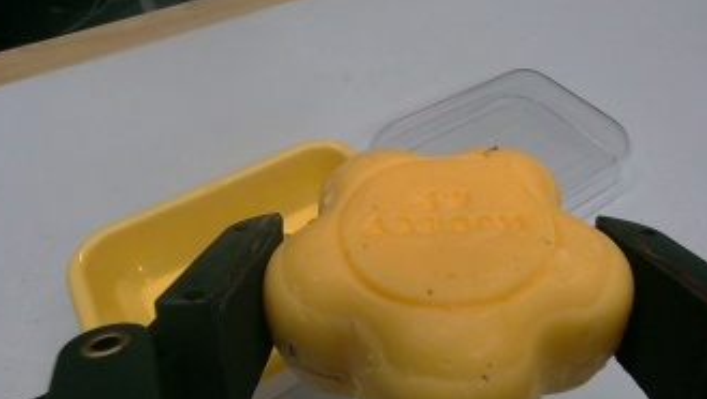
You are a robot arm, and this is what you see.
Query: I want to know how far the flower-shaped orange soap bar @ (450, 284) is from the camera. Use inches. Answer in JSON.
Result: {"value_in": 2.7}
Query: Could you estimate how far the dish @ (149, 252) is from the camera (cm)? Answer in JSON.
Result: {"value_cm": 20.8}
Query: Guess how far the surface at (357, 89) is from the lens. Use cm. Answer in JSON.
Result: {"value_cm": 31.7}
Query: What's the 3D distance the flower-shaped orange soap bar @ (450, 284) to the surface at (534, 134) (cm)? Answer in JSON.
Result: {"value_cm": 23.9}
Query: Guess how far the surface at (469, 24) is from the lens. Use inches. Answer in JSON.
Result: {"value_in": 14.5}
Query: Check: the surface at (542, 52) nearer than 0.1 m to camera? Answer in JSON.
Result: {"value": false}
